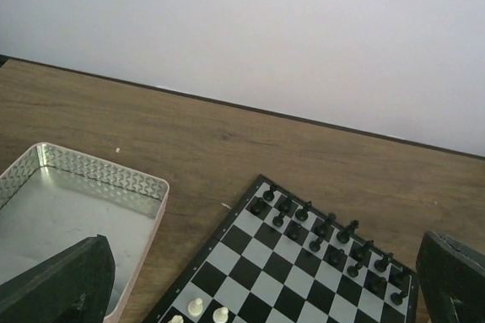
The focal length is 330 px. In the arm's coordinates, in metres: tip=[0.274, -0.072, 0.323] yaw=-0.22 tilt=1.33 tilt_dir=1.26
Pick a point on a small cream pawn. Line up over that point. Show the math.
Small cream pawn: pixel (220, 316)
Spot straight below the gripper: below the picture
Offset right in the picture ≈ 0.044 m
Offset up in the picture ≈ 0.092 m
Picture right, in the arm's axes = (cos(yaw), sin(yaw)) = (cos(-0.22), sin(-0.22)) = (0.976, -0.218)
Picture up, in the arm's axes = (-sin(yaw), cos(yaw)) = (0.218, 0.976)
Move = offset right × picture right + offset up × picture up = 0.044 × (0.976, -0.218) + 0.092 × (0.218, 0.976) = (0.063, 0.080) m
Goal = tip + move = (0.274, -0.072) + (0.063, 0.080) = (0.337, 0.008) m
Length of the move = √(0.063² + 0.080²) = 0.102 m
Lined up to begin with (within 0.02 m)? 0.102 ≥ 0.02, so no
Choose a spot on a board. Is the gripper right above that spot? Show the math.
Board: pixel (278, 287)
Spot straight below the gripper: below the picture
Offset right in the picture ≈ 0.114 m
Offset up in the picture ≈ 0.137 m
Picture right, in the arm's axes = (cos(yaw), sin(yaw)) = (cos(-0.22), sin(-0.22)) = (0.976, -0.218)
Picture up, in the arm's axes = (-sin(yaw), cos(yaw)) = (0.218, 0.976)
Move = offset right × picture right + offset up × picture up = 0.114 × (0.976, -0.218) + 0.137 × (0.218, 0.976) = (0.141, 0.109) m
Goal = tip + move = (0.274, -0.072) + (0.141, 0.109) = (0.415, 0.037) m
Length of the move = √(0.141² + 0.109²) = 0.178 m
Lined up (within 0.02 m)? 0.178 ≥ 0.02, so no
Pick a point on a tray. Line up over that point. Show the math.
Tray: pixel (59, 196)
Spot straight below the gripper: below the picture
Offset right in the picture ≈ -0.169 m
Offset up in the picture ≈ 0.213 m
Picture right, in the arm's axes = (cos(yaw), sin(yaw)) = (cos(-0.22), sin(-0.22)) = (0.976, -0.218)
Picture up, in the arm's axes = (-sin(yaw), cos(yaw)) = (0.218, 0.976)
Move = offset right × picture right + offset up × picture up = -0.169 × (0.976, -0.218) + 0.213 × (0.218, 0.976) = (-0.119, 0.245) m
Goal = tip + move = (0.274, -0.072) + (-0.119, 0.245) = (0.155, 0.173) m
Length of the move = √((-0.119)² + 0.245²) = 0.272 m
Lined up to begin with (within 0.02 m)? 0.272 ≥ 0.02, so no
